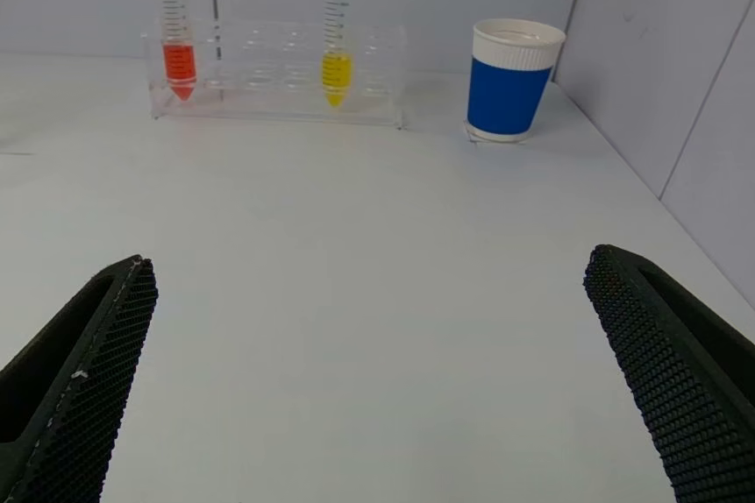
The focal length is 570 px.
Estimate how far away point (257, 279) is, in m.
0.348
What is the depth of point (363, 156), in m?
0.486
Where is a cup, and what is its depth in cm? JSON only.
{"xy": [516, 49], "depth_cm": 46.0}
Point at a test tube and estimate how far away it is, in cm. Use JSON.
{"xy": [180, 68], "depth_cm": 51.7}
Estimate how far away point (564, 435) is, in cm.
26.3
